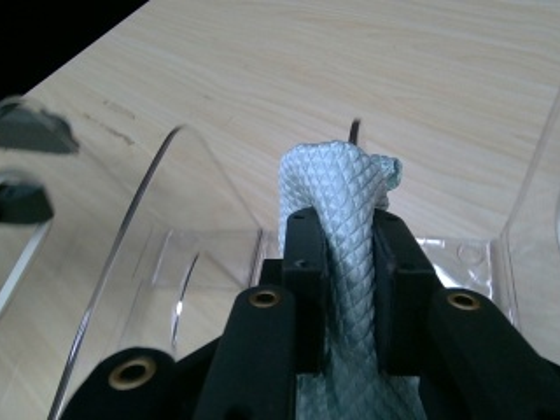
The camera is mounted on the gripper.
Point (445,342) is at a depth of 6 cm.
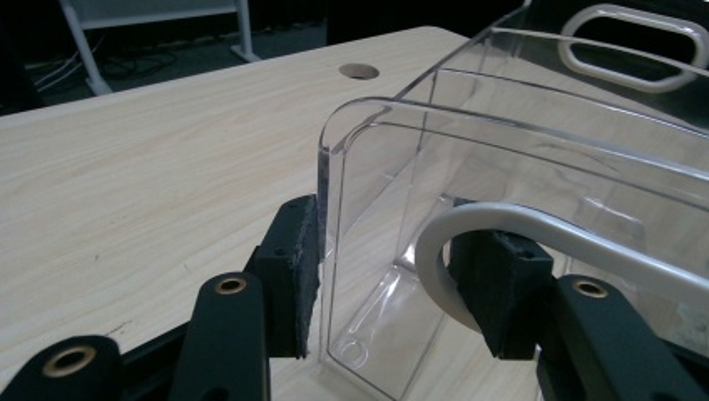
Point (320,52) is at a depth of 48 cm.
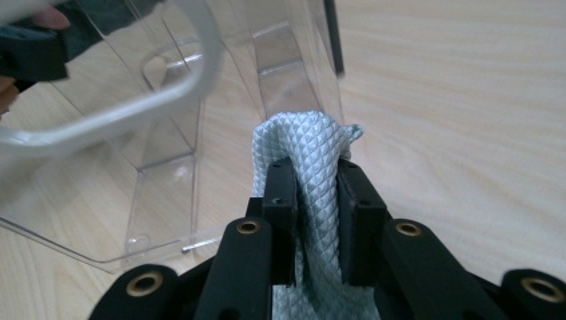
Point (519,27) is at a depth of 22 cm.
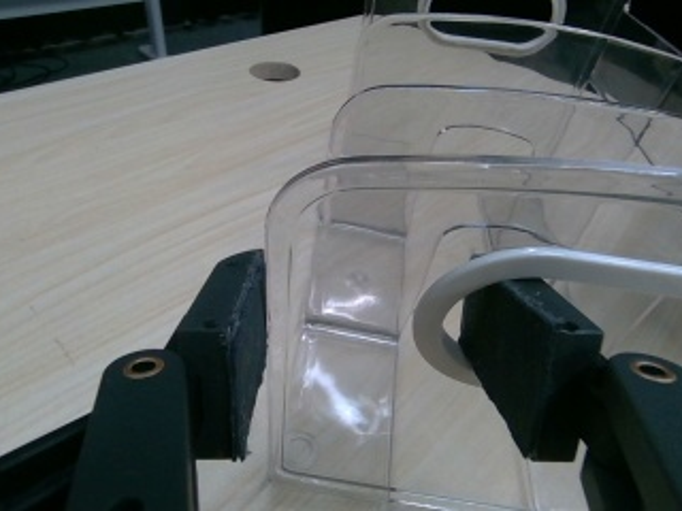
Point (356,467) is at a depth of 18 cm.
